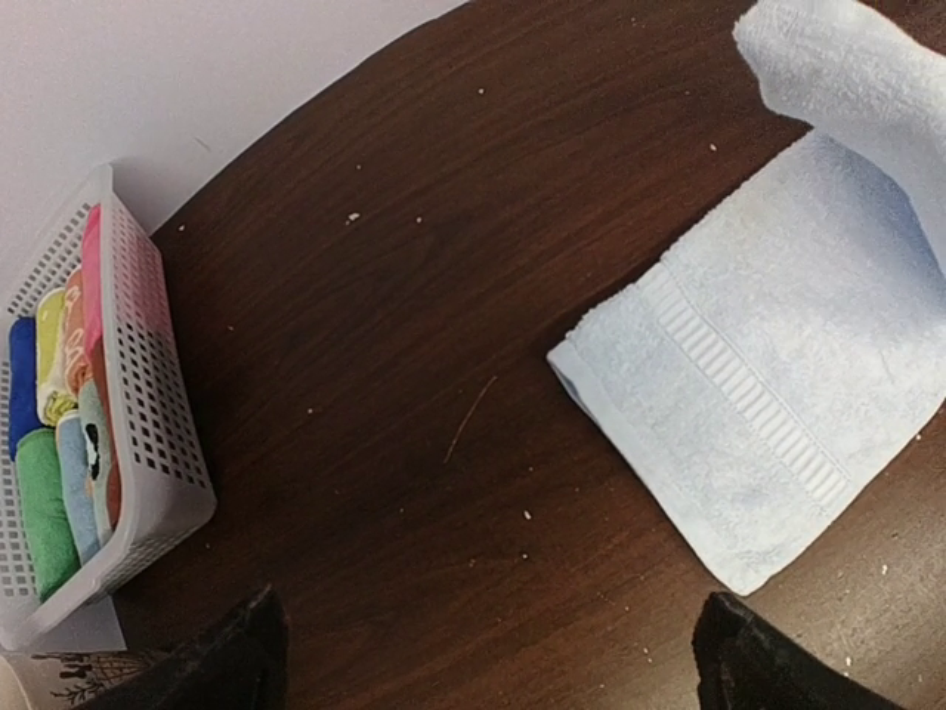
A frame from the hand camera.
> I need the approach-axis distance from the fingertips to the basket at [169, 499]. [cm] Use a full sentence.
The approach-axis offset between the TCP and the basket at [169, 499] is 12.7 cm.
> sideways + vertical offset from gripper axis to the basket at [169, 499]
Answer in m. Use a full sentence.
In the gripper's frame, pointing the fingers straight at the basket at [169, 499] calls for a shift of 0.188 m to the left and 0.083 m down.
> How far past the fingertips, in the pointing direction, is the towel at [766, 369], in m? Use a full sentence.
Looking down the gripper's axis, the fingertips are behind the towel at [766, 369] by 0.145 m.
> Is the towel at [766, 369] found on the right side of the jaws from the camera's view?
yep
